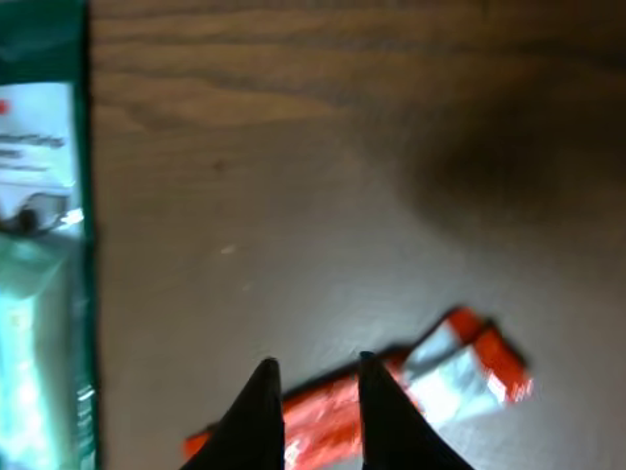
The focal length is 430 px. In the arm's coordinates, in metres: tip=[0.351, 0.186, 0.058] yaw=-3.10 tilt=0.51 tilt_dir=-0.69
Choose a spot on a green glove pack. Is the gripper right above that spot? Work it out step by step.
Green glove pack: pixel (0, 50)
Going straight down, the gripper lands at: (380, 313)
Error right in the image: about -0.187 m
Error up in the image: about 0.113 m
Image right, in the arm's axes = (cos(yaw), sin(yaw)) = (cos(-3.10), sin(-3.10)) = (-0.999, -0.042)
Image up, in the arm's axes = (-sin(yaw), cos(yaw)) = (0.042, -0.999)
Move = error right * image right + error up * image up = -0.187 * (-0.999, -0.042) + 0.113 * (0.042, -0.999) = (0.192, -0.105) m
Target = tip + move = (0.351, 0.186) + (0.192, -0.105) = (0.543, 0.081) m
Length of the move = sqrt(0.192^2 + (-0.105)^2) = 0.219 m
Lined up (within 0.02 m)? 0.219 >= 0.02, so no
